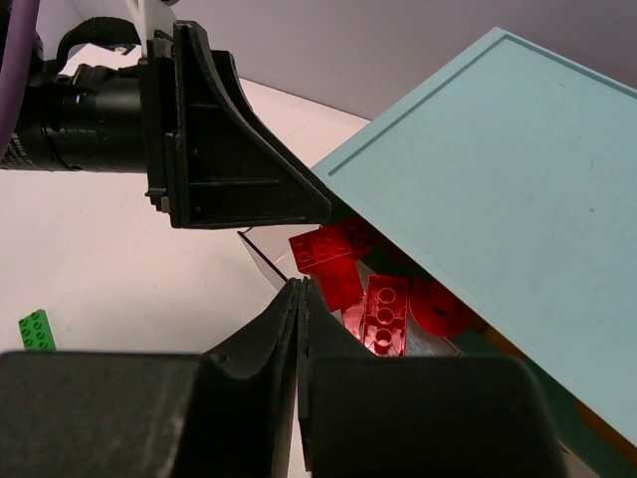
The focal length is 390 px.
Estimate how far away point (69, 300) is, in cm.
53.1
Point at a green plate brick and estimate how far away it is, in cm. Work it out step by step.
Position in the image: (36, 334)
Endpoints: (21, 337), (50, 329)
Size in pixels = sqrt((50 - 21)^2 + (337 - 329)^2) = 30 px
Physical size: about 3.8 cm
Distance = focal length * physical size / size in pixels = 390 * 3.8 / 30 = 49.4 cm
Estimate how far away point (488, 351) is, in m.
0.29
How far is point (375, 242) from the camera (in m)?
0.33
